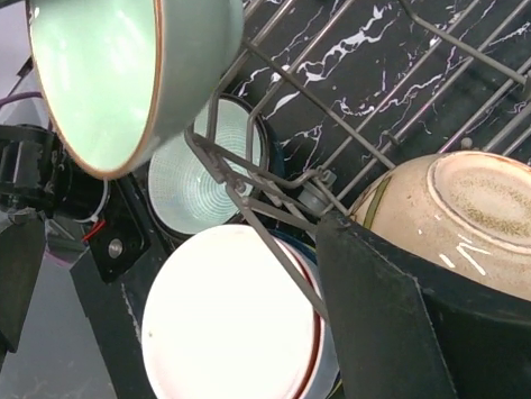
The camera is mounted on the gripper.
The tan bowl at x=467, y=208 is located 4.9 inches from the end effector's fingertips.
